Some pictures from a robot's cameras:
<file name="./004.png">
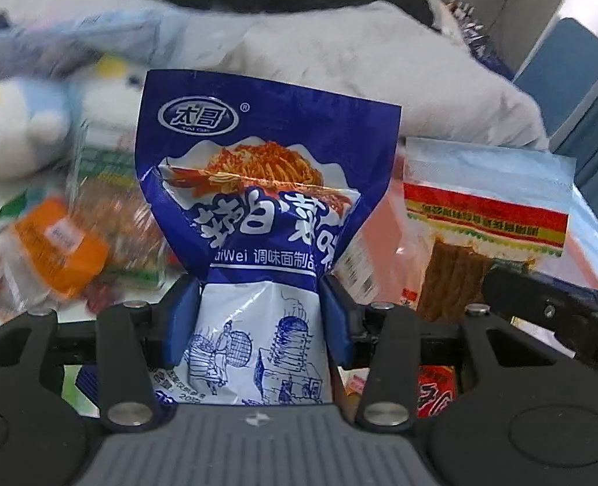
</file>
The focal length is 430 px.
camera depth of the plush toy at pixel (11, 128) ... 0.31 metres.
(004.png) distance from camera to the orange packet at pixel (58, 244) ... 0.32 metres.
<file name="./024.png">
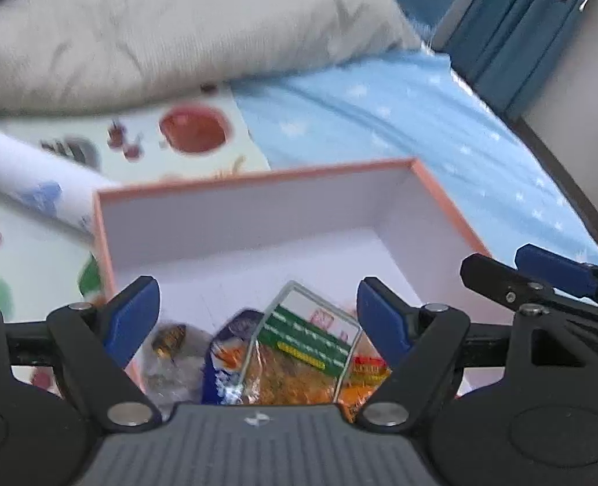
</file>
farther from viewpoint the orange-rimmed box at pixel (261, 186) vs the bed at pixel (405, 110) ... The bed.
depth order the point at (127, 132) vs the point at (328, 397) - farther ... The point at (127, 132).
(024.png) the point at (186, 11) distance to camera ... 0.54 metres.
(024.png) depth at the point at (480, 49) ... 2.13 metres.
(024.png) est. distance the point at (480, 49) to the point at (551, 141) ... 0.65 metres.
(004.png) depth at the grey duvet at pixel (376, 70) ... 0.69 metres.
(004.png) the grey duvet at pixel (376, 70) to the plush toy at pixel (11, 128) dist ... 0.58 metres.
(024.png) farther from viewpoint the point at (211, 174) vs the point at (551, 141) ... The point at (551, 141).
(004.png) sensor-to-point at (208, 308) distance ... 0.13 metres.
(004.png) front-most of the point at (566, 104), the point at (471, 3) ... The point at (566, 104).
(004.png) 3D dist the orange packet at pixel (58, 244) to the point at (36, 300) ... 0.05 metres.
